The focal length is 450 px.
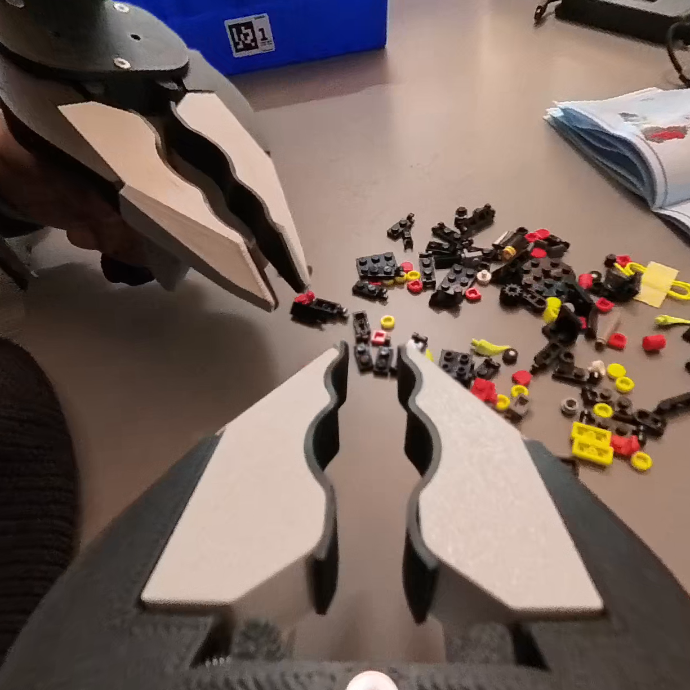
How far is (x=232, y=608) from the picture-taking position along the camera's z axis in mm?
61

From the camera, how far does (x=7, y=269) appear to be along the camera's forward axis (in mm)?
306

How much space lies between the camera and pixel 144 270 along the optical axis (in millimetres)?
272

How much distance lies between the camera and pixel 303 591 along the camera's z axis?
6.7cm

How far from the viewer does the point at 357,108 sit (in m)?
0.42

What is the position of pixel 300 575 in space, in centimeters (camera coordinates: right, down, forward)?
(-0.6, 3.5, 6.6)

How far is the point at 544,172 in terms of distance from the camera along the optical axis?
1.078 feet

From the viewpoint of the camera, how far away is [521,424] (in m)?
0.21

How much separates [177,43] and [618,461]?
0.27m

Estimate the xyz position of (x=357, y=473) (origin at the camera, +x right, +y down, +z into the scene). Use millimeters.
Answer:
(7, 60, 203)

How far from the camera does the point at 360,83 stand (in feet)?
1.47

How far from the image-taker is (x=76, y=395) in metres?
0.26

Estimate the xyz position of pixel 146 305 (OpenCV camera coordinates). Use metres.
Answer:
(-0.121, -0.021, 0.294)
